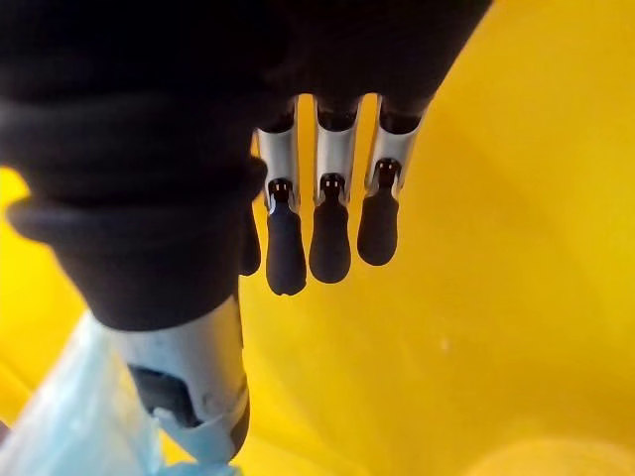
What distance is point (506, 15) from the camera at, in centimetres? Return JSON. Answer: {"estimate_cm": 12.6}
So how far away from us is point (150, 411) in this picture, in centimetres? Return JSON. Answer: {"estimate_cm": 7.1}
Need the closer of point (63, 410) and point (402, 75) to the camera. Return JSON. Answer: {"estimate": "point (402, 75)"}
